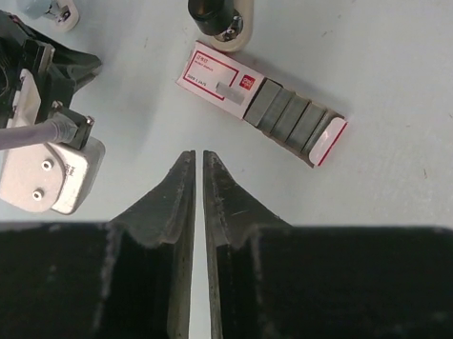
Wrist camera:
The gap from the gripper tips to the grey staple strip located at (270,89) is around 14.6 cm.
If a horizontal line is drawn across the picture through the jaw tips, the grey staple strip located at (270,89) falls above it.
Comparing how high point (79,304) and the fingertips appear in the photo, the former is lower.
